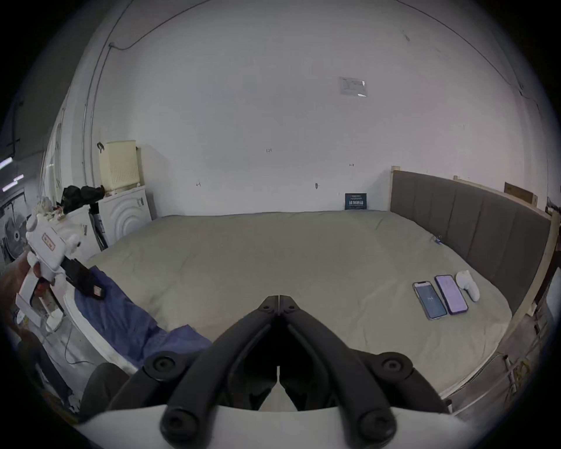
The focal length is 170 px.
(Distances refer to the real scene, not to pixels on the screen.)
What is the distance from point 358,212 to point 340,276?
734mm

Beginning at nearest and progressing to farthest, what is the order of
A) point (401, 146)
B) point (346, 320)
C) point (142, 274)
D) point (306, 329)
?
point (306, 329), point (346, 320), point (142, 274), point (401, 146)

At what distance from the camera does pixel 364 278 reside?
1.522 ft

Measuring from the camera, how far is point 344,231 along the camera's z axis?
31.72 inches

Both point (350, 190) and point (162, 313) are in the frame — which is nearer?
point (162, 313)

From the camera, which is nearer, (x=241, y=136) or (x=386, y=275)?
(x=386, y=275)

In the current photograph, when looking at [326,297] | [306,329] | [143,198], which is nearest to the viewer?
[306,329]

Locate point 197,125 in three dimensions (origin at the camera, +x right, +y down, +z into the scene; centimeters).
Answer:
(-69.5, -83.7, 112.0)

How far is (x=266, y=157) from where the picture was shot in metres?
1.167

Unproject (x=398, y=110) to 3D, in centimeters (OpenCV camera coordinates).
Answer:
(93.1, -90.0, 87.4)

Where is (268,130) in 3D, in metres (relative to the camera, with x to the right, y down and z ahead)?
(-0.089, -0.693, 1.092)

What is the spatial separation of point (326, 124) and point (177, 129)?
1264 millimetres

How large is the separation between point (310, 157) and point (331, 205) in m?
0.394

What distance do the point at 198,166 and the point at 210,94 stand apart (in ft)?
2.088

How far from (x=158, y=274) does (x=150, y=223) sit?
0.987 m

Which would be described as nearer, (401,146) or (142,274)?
(142,274)

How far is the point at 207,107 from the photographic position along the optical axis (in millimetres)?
1058

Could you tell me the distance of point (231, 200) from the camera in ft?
4.303

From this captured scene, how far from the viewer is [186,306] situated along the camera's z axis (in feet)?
1.290

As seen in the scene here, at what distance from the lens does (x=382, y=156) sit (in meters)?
1.039

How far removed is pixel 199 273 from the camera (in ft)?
1.793

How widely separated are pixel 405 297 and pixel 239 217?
1092 mm

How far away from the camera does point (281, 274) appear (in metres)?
0.528
